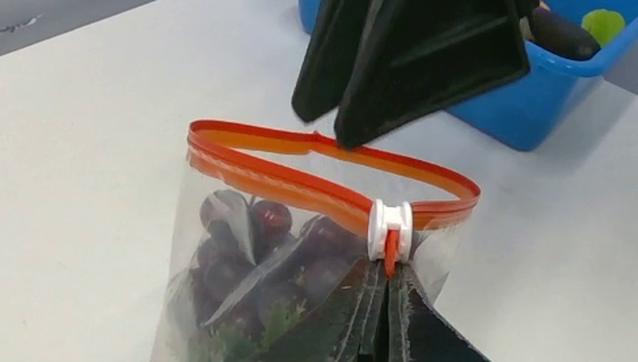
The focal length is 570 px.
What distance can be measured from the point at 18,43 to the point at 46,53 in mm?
36

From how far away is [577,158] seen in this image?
0.581 m

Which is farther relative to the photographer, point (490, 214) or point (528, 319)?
point (490, 214)

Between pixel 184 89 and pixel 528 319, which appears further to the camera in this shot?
pixel 184 89

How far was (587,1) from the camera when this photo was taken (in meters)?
0.691

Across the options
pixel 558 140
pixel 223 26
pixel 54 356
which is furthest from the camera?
pixel 223 26

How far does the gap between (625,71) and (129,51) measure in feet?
2.038

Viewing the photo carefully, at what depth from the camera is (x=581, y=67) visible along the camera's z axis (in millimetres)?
472

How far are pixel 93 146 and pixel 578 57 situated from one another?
0.464 m

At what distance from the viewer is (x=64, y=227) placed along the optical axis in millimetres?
467

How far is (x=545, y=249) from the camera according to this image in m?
0.481

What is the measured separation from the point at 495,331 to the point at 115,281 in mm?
283

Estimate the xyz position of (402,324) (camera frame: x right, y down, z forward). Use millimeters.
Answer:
(15, 25, 96)

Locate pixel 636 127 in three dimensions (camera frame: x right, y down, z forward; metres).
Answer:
(0.379, -0.065, 0.634)

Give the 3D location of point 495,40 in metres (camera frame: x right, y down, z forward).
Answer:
(0.070, -0.056, 0.221)

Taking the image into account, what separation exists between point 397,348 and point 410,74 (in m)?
0.151

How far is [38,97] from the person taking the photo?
58.0 centimetres

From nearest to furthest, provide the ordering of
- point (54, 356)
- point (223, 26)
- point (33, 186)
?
point (54, 356) < point (33, 186) < point (223, 26)

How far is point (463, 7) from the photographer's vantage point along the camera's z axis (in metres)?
0.217

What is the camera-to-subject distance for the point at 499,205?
1.702 ft

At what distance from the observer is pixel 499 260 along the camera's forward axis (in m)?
0.468

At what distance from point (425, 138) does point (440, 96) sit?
360 mm

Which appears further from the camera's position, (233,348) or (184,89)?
(184,89)
